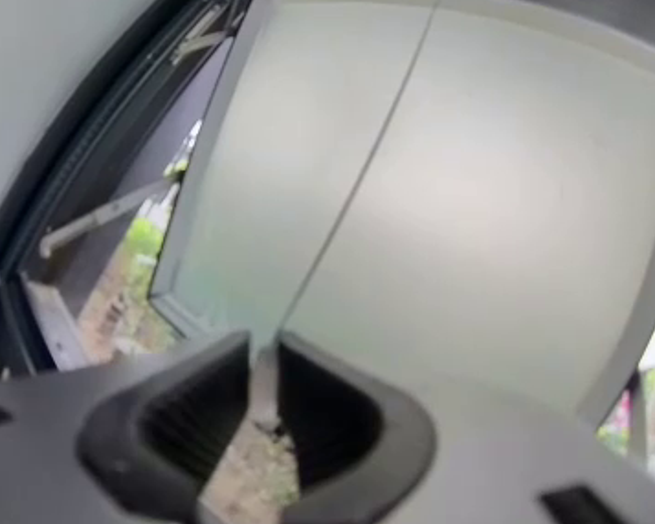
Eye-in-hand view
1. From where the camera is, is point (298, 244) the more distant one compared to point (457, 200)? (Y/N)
Y.
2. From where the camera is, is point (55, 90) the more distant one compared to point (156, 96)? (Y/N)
N.
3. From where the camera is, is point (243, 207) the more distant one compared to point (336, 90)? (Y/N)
Y.
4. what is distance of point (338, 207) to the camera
434 mm.
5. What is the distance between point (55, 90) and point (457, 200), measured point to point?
631 mm.
